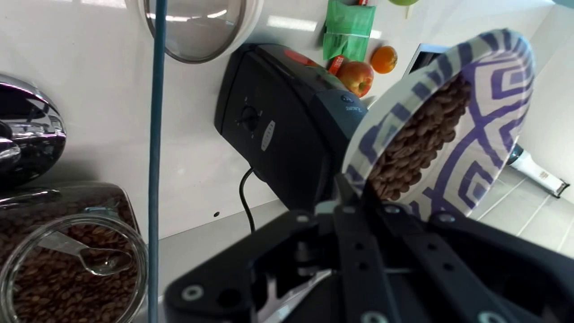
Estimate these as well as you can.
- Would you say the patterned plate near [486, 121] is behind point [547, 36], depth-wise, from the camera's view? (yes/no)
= No
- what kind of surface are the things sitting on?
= they're on a shiny white countertop.
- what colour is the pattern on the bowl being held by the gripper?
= the pattern is purple and blue-grey on white.
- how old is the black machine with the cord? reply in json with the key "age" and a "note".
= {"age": null, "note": "can't tell its age from the photo"}
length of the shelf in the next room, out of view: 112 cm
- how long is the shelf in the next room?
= 112 cm
